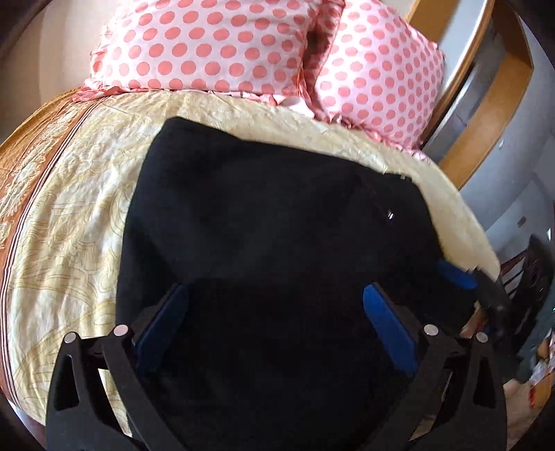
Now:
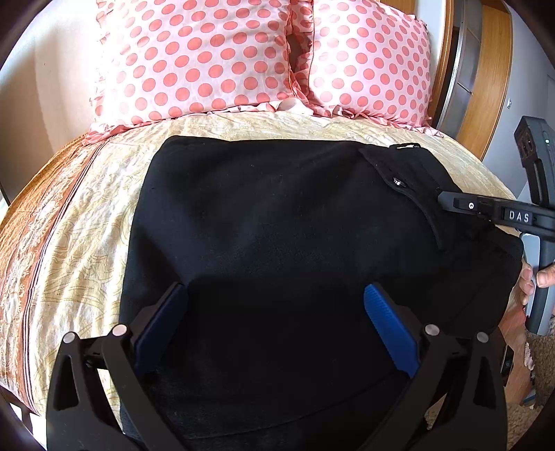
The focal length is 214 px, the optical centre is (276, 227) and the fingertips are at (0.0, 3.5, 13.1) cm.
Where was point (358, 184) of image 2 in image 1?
[353, 213]
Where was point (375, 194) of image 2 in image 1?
[367, 224]
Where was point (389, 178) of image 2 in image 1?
[381, 211]
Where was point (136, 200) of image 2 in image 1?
[129, 182]
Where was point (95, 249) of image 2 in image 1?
[81, 233]
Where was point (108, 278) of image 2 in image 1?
[96, 269]
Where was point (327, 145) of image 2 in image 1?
[328, 162]
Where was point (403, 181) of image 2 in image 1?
[392, 216]
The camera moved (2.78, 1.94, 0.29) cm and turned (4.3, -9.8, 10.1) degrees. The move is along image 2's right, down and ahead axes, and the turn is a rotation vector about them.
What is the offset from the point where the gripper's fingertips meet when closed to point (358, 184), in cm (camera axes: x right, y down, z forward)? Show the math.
Match in image 1: (353, 213)
Lens distortion: small
With the camera's turn undone = (353, 213) rotated by (-4.3, 9.8, -10.1) degrees = (394, 211)
Disparity in x = 394 - 358 = 36 px
Pixels from centre = 394 - 276 = 118 px
Depth = (focal length * move right - pixels from centre * move ahead) / disparity = (214 * 2.78 - 118 * 0.29) / 36 = (594.92 - 34.22) / 36 = 560.7 / 36 = 15.6 cm
Right of the camera ≈ 6.4 cm
Down from the camera ≈ -3.3 cm
Offset = (right, down, depth) - fingertips = (6.4, -3.3, 15.6) - (0.0, 3.5, 13.1) = (6.4, -6.8, 2.5) cm
Between the fingers? no
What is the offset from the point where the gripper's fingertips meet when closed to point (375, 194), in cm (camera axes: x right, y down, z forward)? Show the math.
Match in image 1: (367, 224)
Lens distortion: small
With the camera's turn undone = (367, 224) rotated by (-4.3, 9.8, -10.1) degrees = (413, 220)
Disparity in x = 413 - 375 = 38 px
Pixels from centre = 413 - 276 = 137 px
Depth = (focal length * move right - pixels from centre * move ahead) / disparity = (214 * 2.78 - 137 * 0.29) / 38 = (594.92 - 39.73) / 38 = 555.19 / 38 = 14.6 cm
Right of the camera ≈ 7.3 cm
Down from the camera ≈ -2.4 cm
Offset = (right, down, depth) - fingertips = (7.3, -2.4, 14.6) - (0.0, 3.5, 13.1) = (7.3, -5.9, 1.5) cm
Between the fingers? no
